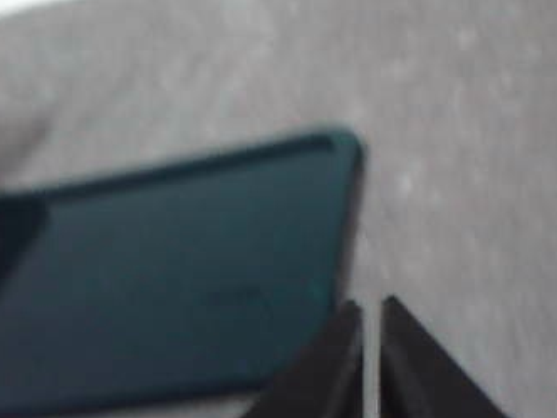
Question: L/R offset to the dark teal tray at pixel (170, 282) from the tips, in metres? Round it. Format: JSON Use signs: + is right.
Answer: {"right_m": -0.09}

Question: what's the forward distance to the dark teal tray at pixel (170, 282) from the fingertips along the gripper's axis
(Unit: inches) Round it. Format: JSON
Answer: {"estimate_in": 8}

